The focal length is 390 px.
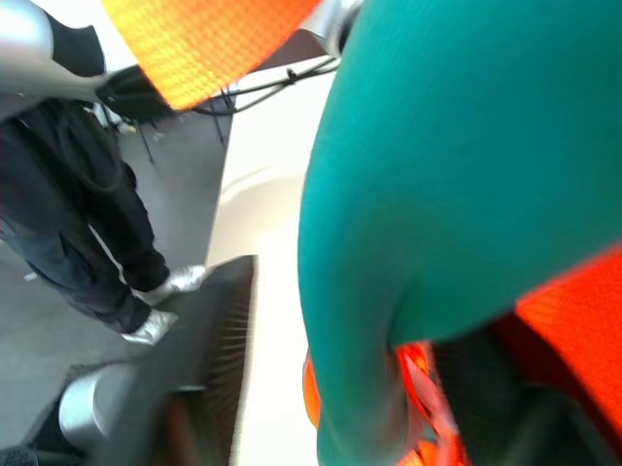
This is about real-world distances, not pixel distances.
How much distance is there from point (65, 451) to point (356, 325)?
15.49 inches

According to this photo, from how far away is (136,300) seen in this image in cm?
108.9

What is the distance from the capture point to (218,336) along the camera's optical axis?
0.07 meters

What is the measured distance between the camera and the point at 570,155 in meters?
0.06

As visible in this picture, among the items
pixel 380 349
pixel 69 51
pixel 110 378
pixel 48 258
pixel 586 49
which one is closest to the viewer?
pixel 586 49

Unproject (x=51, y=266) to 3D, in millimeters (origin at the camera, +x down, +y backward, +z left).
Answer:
(73, -822, 552)

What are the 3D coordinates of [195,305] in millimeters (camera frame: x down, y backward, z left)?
(14, -73, 21)

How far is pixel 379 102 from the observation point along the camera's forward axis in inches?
2.29

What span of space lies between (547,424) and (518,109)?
0.05 metres

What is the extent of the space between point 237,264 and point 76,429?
14.21 inches

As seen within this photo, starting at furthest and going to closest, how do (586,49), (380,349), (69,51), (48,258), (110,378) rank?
(48,258), (110,378), (69,51), (380,349), (586,49)

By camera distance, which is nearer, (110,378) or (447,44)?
(447,44)

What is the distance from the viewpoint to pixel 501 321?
0.07 m

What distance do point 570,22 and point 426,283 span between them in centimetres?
4.2

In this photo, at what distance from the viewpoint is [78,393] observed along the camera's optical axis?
362mm

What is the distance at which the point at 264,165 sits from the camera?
47.0 cm

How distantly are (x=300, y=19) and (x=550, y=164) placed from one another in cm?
6.5

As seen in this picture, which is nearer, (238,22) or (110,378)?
(238,22)

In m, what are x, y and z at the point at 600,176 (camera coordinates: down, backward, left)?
(-0.009, -0.062, -0.048)

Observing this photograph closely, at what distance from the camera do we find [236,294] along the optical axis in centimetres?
7.7

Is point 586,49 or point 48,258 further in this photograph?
point 48,258

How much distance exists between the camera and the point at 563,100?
0.06 m
